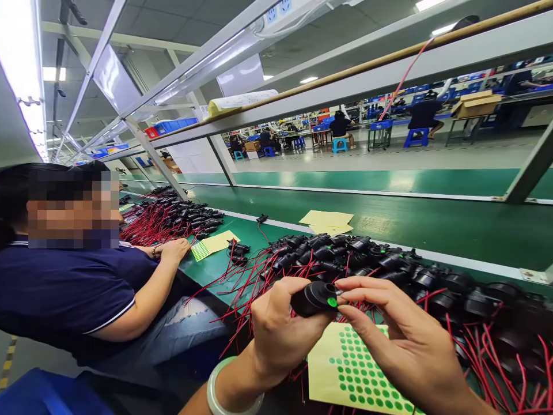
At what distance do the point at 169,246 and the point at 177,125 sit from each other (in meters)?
0.750

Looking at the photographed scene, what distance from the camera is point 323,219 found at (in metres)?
0.724

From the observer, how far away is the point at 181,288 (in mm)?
780

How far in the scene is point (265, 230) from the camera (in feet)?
2.530

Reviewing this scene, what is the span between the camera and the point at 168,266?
56.6cm

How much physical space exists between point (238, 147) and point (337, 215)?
6967 millimetres

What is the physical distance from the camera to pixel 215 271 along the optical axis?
0.628 m

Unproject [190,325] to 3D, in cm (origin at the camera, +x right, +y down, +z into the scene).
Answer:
(-29.7, 54.3, 59.9)

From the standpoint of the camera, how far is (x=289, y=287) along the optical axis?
176 mm

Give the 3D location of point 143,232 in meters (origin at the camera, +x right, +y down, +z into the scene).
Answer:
(-0.750, 0.190, 0.979)

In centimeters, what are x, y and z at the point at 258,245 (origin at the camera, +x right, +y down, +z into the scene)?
(-7.4, 20.0, 71.3)

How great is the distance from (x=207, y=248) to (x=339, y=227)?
0.531 meters

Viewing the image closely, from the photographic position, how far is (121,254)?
1.795 ft

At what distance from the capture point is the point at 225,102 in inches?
19.70

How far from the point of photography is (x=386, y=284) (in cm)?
17.9
